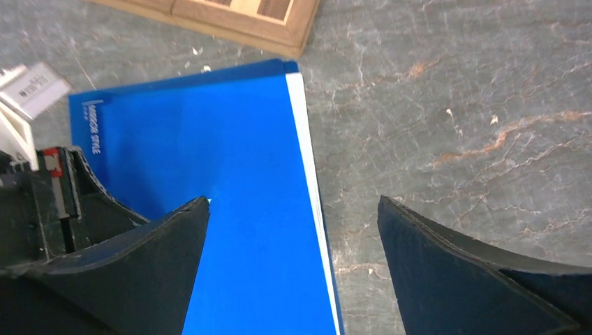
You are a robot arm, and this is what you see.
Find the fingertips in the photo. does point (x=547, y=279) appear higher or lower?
lower
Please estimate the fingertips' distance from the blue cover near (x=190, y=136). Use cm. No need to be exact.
roughly 21 centimeters
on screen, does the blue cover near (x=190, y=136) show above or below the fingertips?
above
